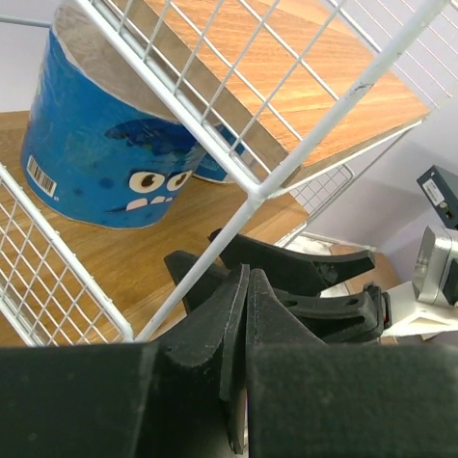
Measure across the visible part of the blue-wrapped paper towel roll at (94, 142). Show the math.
Physical size ≈ 11.1 cm
Edge pixels: (40, 80), (160, 217)
Size in the image = √((160 − 40)² + (217 − 80)²) = 182 px
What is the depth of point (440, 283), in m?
0.21
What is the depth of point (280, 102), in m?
0.12
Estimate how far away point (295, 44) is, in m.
0.18
